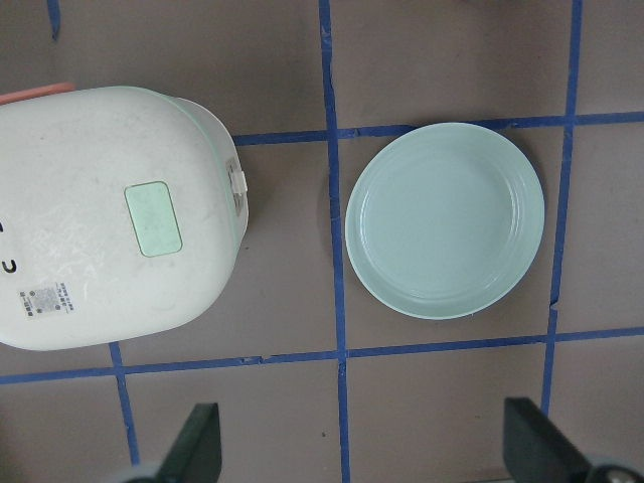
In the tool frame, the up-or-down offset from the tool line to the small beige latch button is nine centimetres up.
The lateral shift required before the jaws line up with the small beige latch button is eight centimetres to the left.
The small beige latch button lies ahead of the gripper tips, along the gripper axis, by twenty-two centimetres.
